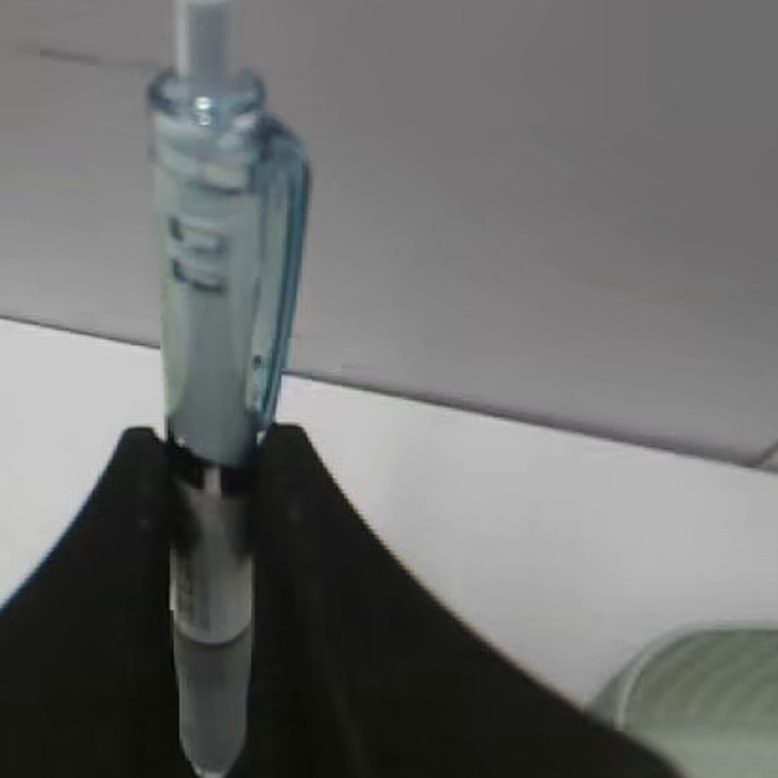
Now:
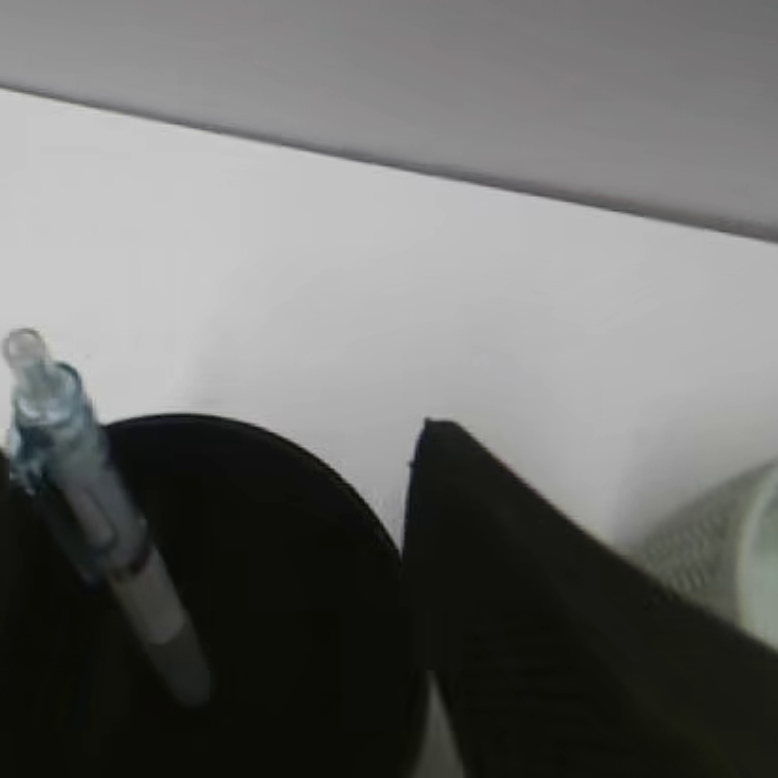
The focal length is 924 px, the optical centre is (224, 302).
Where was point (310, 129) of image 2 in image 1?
[331, 373]
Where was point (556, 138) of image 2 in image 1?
[517, 385]
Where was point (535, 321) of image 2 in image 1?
[510, 528]
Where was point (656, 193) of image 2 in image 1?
[604, 425]
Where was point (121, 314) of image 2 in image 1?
hidden
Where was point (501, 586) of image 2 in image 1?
on the gripper
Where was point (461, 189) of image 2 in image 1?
[451, 419]
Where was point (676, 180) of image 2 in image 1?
[617, 417]
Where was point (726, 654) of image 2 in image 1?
on the gripper
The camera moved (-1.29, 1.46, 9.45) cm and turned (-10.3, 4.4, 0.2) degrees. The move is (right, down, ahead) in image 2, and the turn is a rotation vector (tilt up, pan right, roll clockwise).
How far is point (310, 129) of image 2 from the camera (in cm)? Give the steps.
Same point in image 1: (331, 373)
Lens distortion: small
With the camera's turn undone = (331, 373) rotated by (10.3, -4.4, -0.2) degrees = (260, 206)
Shift in y = 206 - 129 = 77 px
Pixels from centre = 206 - 302 = -96 px
Depth = (focal length * move down - pixels from centre * move ahead) / shift = (924 * 1.46 - (-96) * 9.45) / 77 = (1349.04 - (-907.2)) / 77 = 2256.24 / 77 = 29.3 cm
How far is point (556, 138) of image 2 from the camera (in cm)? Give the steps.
Same point in image 1: (517, 385)
Lens distortion: small
With the camera's turn undone = (517, 385) rotated by (10.3, -4.4, -0.2) degrees = (440, 217)
Shift in x = 440 - 556 = -116 px
Pixels from centre = 440 - 224 = 216 px
Depth = (focal length * move right - pixels from centre * move ahead) / shift = (924 * (-1.29) - 216 * 9.45) / (-116) = (-1191.96 - 2041.2) / (-116) = -3233.16 / (-116) = 27.9 cm
